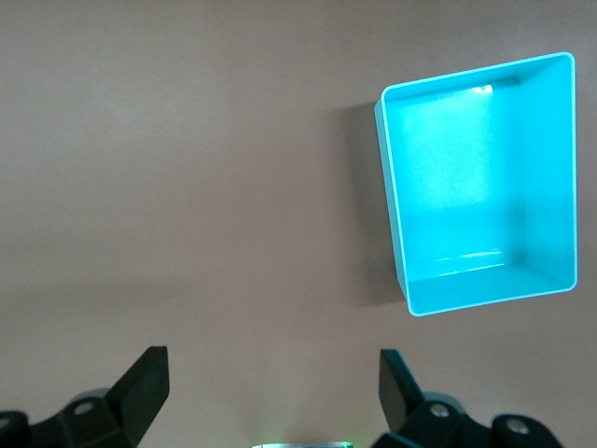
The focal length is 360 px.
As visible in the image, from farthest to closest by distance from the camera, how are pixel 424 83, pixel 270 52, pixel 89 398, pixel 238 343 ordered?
1. pixel 238 343
2. pixel 270 52
3. pixel 424 83
4. pixel 89 398

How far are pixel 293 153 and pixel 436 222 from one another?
0.256m

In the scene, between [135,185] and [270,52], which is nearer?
[270,52]

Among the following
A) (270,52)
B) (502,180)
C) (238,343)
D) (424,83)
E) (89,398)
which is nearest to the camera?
(89,398)

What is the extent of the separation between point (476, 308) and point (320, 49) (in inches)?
19.54

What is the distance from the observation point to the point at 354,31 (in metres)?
0.527

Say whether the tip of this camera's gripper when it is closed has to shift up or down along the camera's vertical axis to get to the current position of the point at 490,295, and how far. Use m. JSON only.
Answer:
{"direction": "down", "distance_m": 0.042}

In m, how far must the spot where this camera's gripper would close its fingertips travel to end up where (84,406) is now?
0.079

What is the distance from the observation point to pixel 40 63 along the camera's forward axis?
54.0 centimetres

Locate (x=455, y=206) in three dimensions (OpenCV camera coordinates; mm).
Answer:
(249, -30, 579)

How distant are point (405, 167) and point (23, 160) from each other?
608mm

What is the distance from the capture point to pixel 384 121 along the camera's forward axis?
17.77 inches

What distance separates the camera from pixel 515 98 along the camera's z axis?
1.776 feet

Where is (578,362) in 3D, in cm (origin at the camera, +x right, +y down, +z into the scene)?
(49.8, 24.6, 64.1)

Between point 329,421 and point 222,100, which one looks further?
point 329,421

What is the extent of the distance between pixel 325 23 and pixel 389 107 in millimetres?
155

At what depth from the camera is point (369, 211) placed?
586mm

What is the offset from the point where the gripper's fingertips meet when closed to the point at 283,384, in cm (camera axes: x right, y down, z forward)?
(-2.1, 23.0, 49.3)

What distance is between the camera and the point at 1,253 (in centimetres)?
60.7

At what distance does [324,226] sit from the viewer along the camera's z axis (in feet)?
1.940

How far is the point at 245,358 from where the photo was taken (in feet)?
2.119

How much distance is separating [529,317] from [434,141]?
13.97 inches

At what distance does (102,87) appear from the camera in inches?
21.53

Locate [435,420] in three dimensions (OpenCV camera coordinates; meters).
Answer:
(0.037, 0.054, 0.099)

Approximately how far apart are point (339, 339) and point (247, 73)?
464 mm

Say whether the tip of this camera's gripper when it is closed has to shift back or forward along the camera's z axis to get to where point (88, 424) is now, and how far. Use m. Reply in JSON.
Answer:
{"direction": "back", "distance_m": 0.065}

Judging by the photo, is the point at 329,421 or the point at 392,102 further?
the point at 329,421
